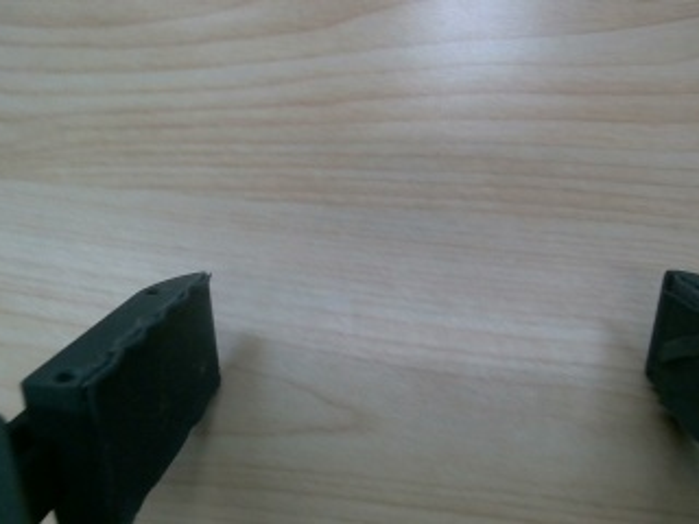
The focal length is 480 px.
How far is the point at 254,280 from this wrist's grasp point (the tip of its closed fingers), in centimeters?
4.1

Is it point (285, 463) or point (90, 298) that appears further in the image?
point (90, 298)

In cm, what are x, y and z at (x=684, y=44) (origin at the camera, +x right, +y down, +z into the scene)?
(10.0, -6.5, 13.2)

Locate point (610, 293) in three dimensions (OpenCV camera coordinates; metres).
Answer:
(0.059, 0.007, 0.101)

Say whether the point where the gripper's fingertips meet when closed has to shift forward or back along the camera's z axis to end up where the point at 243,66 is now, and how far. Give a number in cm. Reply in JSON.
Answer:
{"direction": "forward", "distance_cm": 3.2}

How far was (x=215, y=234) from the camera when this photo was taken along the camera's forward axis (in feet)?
0.388

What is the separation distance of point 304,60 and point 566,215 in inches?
3.45

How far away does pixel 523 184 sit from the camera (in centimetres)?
11.6

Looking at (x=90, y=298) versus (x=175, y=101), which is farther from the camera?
(x=175, y=101)

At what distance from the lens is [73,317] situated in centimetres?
11.2

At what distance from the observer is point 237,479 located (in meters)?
0.093

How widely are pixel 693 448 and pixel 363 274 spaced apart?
7.6 cm

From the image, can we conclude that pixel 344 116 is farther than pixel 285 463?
Yes

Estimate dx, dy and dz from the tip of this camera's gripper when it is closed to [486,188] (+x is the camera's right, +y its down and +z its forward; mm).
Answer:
(15, -25, 5)

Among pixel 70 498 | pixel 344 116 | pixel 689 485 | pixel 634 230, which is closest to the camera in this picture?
pixel 70 498

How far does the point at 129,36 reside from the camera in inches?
6.03

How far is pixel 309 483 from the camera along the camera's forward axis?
0.300 feet

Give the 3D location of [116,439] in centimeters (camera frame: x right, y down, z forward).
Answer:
(-3.0, 2.3, 6.4)

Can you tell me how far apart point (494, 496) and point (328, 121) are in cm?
9.9

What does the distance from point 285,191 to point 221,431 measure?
58 mm

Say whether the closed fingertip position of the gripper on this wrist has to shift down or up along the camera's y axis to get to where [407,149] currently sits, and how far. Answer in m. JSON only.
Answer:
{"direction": "up", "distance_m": 0.036}

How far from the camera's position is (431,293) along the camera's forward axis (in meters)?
0.106

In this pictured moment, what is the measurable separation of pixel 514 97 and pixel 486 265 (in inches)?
2.12

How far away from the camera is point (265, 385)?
10.1 centimetres

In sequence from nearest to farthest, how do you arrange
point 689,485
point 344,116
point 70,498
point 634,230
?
point 70,498
point 689,485
point 634,230
point 344,116

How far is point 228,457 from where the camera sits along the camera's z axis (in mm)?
95
